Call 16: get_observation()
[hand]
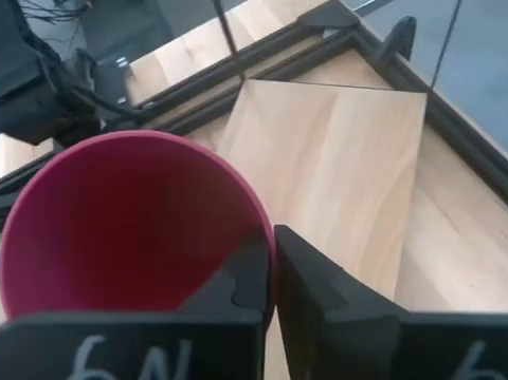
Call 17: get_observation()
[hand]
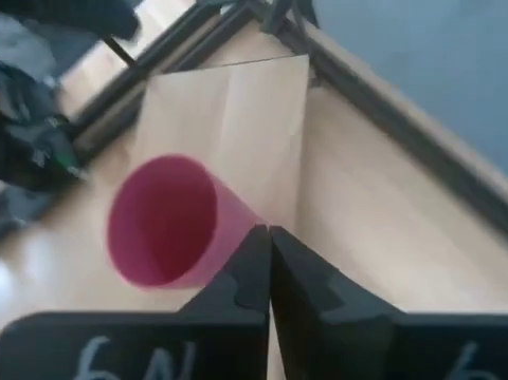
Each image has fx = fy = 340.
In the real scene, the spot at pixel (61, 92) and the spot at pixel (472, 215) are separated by 596mm, point to point.
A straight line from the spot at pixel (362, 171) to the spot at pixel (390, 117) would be 56mm long.
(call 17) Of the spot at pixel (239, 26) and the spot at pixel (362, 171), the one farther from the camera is the spot at pixel (239, 26).
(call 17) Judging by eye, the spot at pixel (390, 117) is 326mm from the camera.
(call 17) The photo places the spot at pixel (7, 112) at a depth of 507mm.
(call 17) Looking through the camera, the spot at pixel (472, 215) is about 289mm away.
